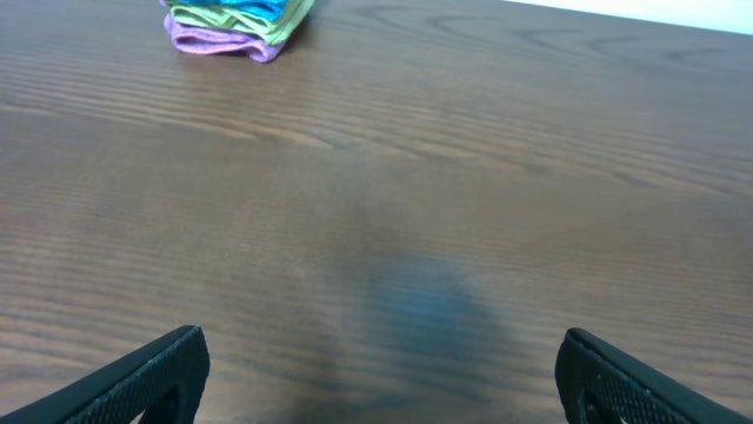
Measured from the fingertips, the green cloth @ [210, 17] is 35.7 cm away.
